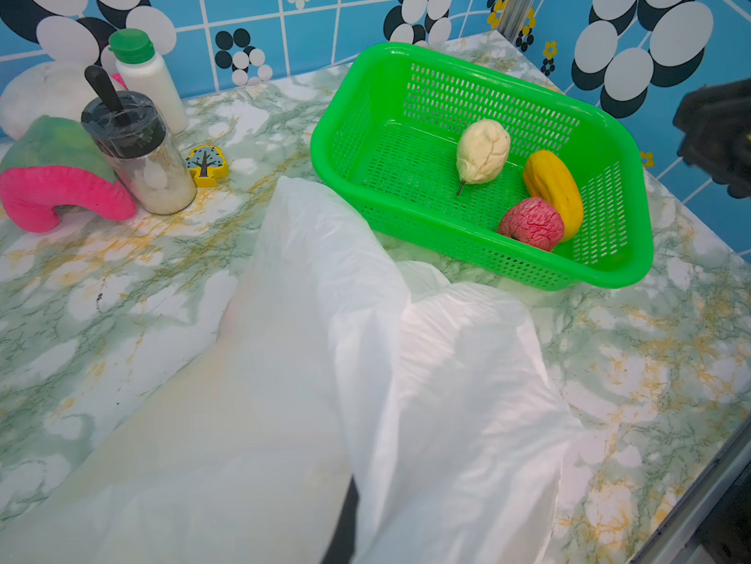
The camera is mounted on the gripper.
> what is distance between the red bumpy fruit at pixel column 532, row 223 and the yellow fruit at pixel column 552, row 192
8.5cm.
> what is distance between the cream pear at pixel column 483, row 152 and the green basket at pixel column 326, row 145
21.4cm.
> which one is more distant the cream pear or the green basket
The cream pear.
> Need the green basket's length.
37.1cm.
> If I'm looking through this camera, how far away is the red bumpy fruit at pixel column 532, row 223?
37.4cm.
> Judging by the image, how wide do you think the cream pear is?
6.6cm.
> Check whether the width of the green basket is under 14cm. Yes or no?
No.
